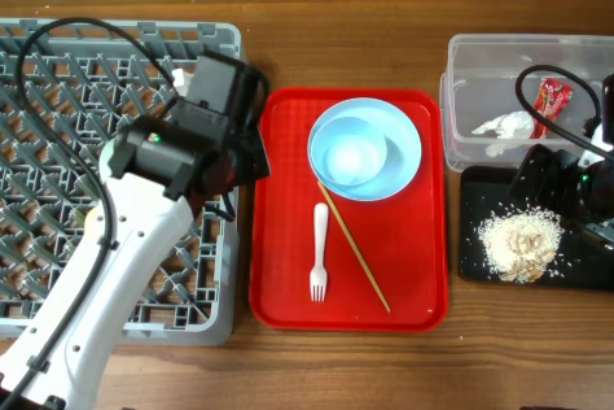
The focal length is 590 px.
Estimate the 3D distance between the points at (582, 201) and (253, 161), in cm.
34.4
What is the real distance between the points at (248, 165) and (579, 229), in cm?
36.4
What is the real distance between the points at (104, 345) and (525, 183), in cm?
46.3
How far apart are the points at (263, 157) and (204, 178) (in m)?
0.179
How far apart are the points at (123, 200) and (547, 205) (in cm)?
42.7
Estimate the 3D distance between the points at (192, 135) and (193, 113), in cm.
5.4
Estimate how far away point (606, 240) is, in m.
0.632
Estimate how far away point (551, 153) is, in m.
0.652
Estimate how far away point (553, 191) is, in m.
0.627
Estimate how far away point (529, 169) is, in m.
0.648
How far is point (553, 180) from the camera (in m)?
0.628
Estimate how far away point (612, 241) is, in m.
0.627
